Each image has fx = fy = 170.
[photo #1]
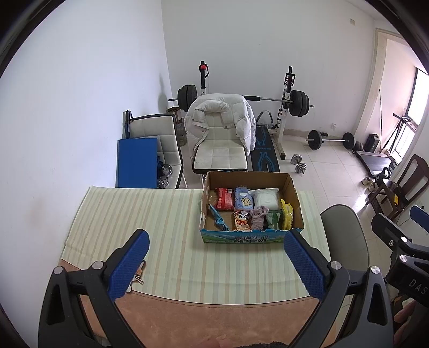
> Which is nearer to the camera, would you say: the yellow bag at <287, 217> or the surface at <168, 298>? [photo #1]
The surface at <168, 298> is the nearer one.
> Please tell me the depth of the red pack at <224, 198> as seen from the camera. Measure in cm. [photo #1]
About 64 centimetres.
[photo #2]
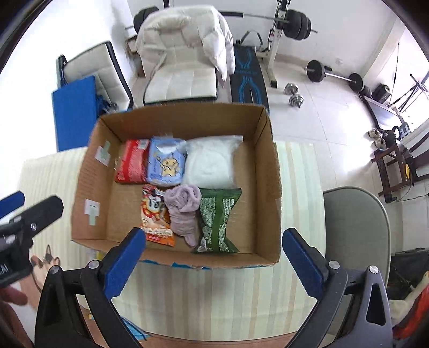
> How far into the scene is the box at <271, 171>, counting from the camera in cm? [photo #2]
24 centimetres or so.
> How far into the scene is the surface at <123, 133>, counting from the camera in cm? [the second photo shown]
Its depth is about 32 centimetres.
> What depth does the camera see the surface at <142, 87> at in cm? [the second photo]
Its depth is about 133 centimetres.
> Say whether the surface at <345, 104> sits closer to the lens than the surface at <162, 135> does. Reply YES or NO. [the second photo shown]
NO
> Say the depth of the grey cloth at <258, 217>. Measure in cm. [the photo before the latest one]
54 centimetres.
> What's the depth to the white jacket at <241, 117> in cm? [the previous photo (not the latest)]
128 centimetres, roughly.
